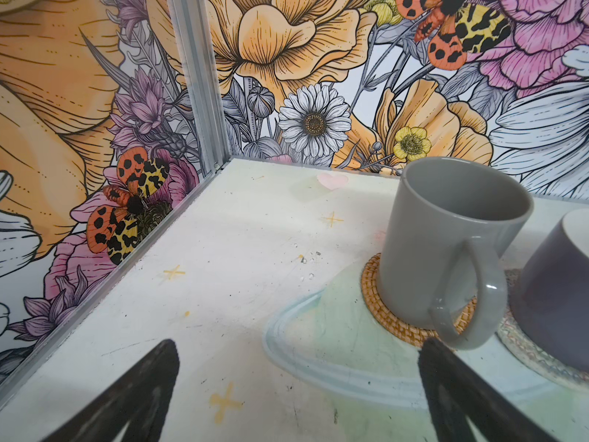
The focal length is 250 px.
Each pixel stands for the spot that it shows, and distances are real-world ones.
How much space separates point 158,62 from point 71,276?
27.8cm

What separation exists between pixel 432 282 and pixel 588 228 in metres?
0.119

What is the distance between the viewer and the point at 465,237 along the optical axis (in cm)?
14.5

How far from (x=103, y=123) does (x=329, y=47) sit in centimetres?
31.2

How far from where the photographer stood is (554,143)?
0.355 m

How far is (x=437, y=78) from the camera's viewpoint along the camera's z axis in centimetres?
34.7

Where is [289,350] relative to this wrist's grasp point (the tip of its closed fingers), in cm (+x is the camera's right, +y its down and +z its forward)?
(-0.6, 5.1, 11.3)

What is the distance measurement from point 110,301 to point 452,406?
280mm

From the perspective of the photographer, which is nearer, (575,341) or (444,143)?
(575,341)

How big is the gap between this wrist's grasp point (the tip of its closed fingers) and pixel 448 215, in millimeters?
114

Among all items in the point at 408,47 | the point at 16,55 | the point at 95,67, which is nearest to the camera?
the point at 16,55

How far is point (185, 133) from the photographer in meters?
0.424

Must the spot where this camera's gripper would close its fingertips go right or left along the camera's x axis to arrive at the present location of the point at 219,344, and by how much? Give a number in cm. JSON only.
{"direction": "left", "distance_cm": 6.4}

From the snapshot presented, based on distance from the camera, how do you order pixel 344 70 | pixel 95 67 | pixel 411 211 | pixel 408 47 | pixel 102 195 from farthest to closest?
pixel 344 70 → pixel 408 47 → pixel 102 195 → pixel 95 67 → pixel 411 211

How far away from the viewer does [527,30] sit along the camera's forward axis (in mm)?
293

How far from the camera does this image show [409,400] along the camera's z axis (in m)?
0.181

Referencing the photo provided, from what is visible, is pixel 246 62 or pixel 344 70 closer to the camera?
pixel 344 70

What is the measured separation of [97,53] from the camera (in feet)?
0.868

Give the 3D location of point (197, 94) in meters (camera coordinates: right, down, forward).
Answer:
(-0.165, -0.201, 0.422)

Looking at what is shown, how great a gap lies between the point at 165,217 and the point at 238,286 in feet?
0.737

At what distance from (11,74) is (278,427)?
329 millimetres

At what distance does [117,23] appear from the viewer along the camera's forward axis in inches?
11.06

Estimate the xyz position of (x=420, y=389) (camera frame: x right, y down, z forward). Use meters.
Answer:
(0.094, 0.117, 0.186)

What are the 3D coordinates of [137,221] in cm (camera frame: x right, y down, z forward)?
(-22.1, 0.1, 35.6)

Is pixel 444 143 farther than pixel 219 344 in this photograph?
Yes

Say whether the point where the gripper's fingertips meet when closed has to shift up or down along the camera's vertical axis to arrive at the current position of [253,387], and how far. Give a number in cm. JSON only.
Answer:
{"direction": "down", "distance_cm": 6.8}

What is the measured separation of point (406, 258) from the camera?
182mm
